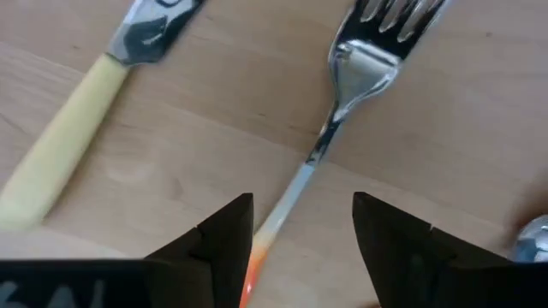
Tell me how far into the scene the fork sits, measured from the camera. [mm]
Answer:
about 93 mm
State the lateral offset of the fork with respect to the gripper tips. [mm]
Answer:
22 mm to the right
